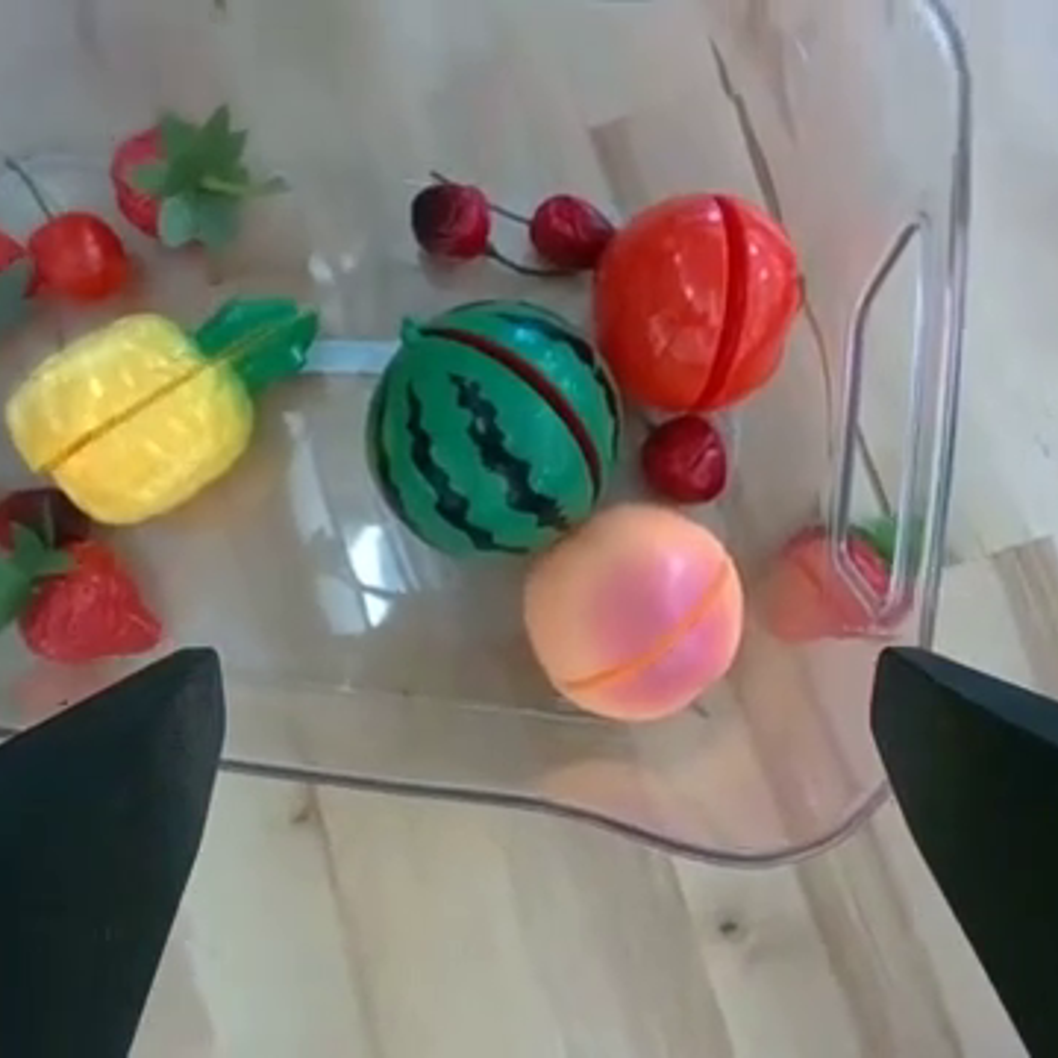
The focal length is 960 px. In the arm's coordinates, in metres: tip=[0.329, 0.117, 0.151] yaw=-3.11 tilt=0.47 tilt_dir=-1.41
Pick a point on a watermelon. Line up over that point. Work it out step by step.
Watermelon: at (492, 421)
Spot straight below the gripper: (562, 656)
Error right in the picture ≈ -0.015 m
Error up in the picture ≈ 0.052 m
Picture right, in the arm's axes = (cos(yaw), sin(yaw)) = (cos(-3.11), sin(-3.11)) = (-1.000, -0.032)
Picture up, in the arm's axes = (-sin(yaw), cos(yaw)) = (0.032, -1.000)
Move = error right × picture right + error up × picture up = -0.015 × (-1.000, -0.032) + 0.052 × (0.032, -1.000) = (0.017, -0.052) m
Goal = tip + move = (0.329, 0.117) + (0.017, -0.052) = (0.346, 0.065) m
Length of the move = √(0.017² + (-0.052)²) = 0.055 m
Lined up before the move (within 0.02 m)? 0.055 ≥ 0.02, so no
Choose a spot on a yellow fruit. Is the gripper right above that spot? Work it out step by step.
Yellow fruit: at (127, 418)
Spot straight below the gripper: (562, 656)
Error right in the picture ≈ -0.104 m
Error up in the picture ≈ 0.055 m
Picture right, in the arm's axes = (cos(yaw), sin(yaw)) = (cos(-3.11), sin(-3.11)) = (-1.000, -0.032)
Picture up, in the arm's axes = (-sin(yaw), cos(yaw)) = (0.032, -1.000)
Move = error right × picture right + error up × picture up = -0.104 × (-1.000, -0.032) + 0.055 × (0.032, -1.000) = (0.106, -0.052) m
Goal = tip + move = (0.329, 0.117) + (0.106, -0.052) = (0.435, 0.065) m
Length of the move = √(0.106² + (-0.052)²) = 0.118 m
Lined up (within 0.02 m)? 0.118 ≥ 0.02, so no
